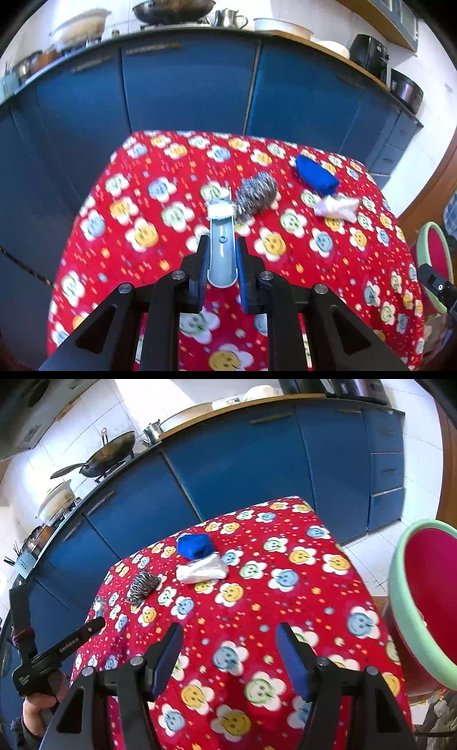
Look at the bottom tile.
Input: How much greater is the camera distance to the wok near (110, 454) than to the spot at pixel (97, 607)? Answer in a sentence.
Output: The additional distance from the camera to the wok near (110, 454), beyond the spot at pixel (97, 607), is 18 centimetres.
Input: Which one is farther, camera-wise: the spot at pixel (201, 439) or the crumpled white wrapper near (202, 571)? Answer in a sentence.
Output: Of the spot at pixel (201, 439) and the crumpled white wrapper near (202, 571), the more remote from the camera is the spot at pixel (201, 439).
Input: Along the viewing direction, how far away is the spot at pixel (191, 633)? Answer in a sentence.
Output: The depth at the spot at pixel (191, 633) is 22 centimetres.
Input: what is distance of the spot at pixel (226, 547) to the camera
Answer in a sentence.
Output: Relative to the camera, the spot at pixel (226, 547) sits at a depth of 32 centimetres.
Input: Work out how far the spot at pixel (363, 624) is from the camera's viewpoint. Answer in a sentence.
Output: Seen from the camera, the spot at pixel (363, 624) lies at a depth of 14 centimetres.
Input: How far is the crumpled white wrapper near (202, 571) to the wok near (110, 454)? Reply in plain English.
Output: Straight-line distance, the crumpled white wrapper near (202, 571) to the wok near (110, 454): 73 centimetres.
Input: How much distance separates the camera from the spot at pixel (328, 481)? Answer in a sentence.
Output: From the lens, the spot at pixel (328, 481) is about 62 centimetres away.
Input: What is the depth value of the spot at pixel (287, 699)? Answer in a sentence.
Output: In camera coordinates, the spot at pixel (287, 699) has a depth of 12 centimetres.
